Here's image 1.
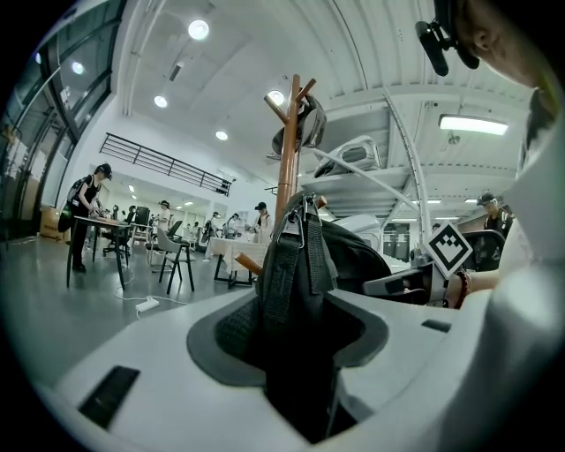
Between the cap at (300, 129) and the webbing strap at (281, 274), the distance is 36.0 centimetres.
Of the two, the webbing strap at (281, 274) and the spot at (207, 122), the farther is the spot at (207, 122).
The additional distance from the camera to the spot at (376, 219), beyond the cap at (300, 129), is 24.3 centimetres.
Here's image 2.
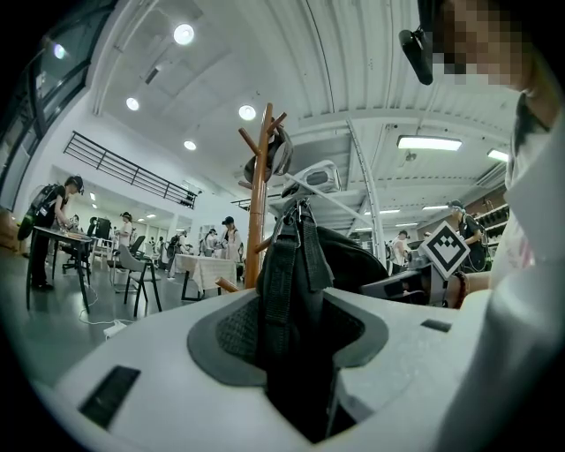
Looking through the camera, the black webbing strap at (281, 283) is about 8.9 centimetres away.
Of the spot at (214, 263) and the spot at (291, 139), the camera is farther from the spot at (214, 263).
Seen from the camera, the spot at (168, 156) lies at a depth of 383.0 centimetres.
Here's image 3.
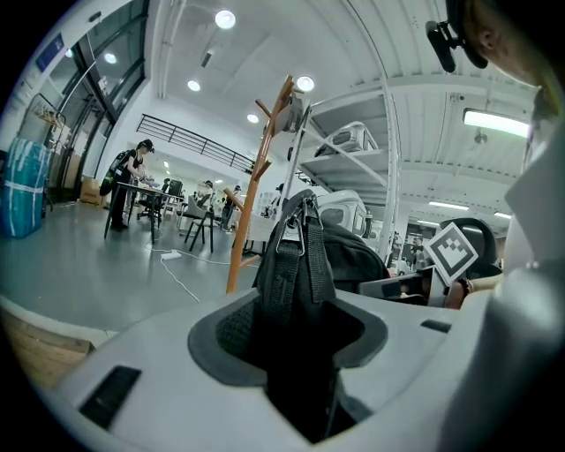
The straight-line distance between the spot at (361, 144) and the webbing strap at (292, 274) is 74.7 centimetres.
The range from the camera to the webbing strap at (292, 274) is 9.1 centimetres.
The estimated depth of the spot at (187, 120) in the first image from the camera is 322.4 centimetres.
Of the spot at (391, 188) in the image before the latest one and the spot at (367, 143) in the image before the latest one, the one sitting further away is the spot at (391, 188) in the image before the latest one.
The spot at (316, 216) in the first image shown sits 10.6 centimetres from the camera.
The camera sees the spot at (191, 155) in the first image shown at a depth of 431.6 centimetres.
